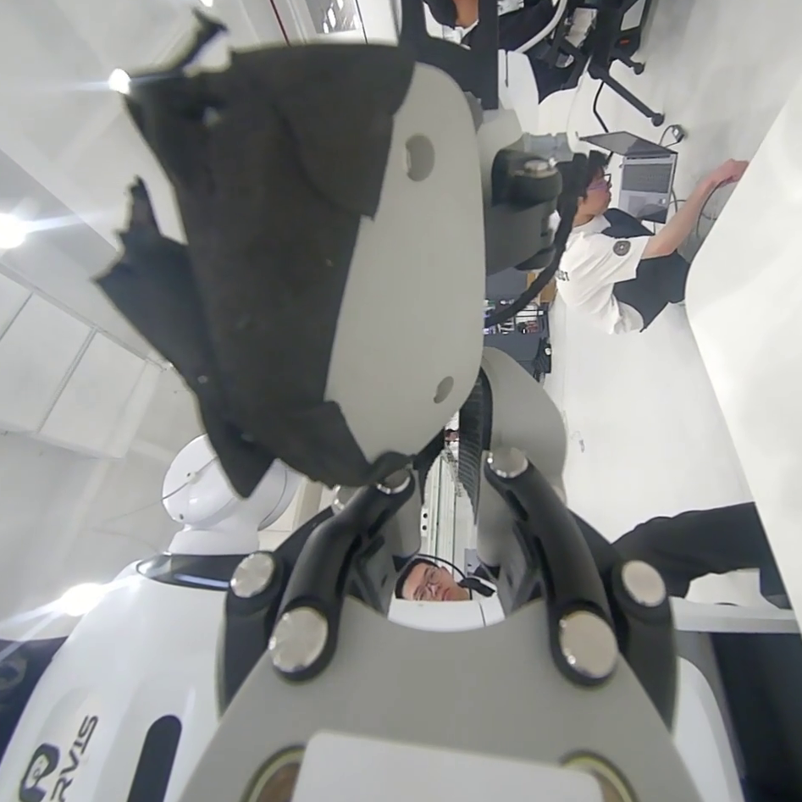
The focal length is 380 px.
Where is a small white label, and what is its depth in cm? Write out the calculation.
Position in the image: (363, 792)
Edge pixels: (295, 790), (600, 790)
Size in the image = 600 − 295 = 305 px
Actual size ≈ 3.6 cm
Depth = focal length × actual size ÷ size in the image = 380 × 3.6 ÷ 305 = 4.5 cm
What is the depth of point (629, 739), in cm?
4.9
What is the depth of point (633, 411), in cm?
231.8
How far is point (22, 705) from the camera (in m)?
0.373
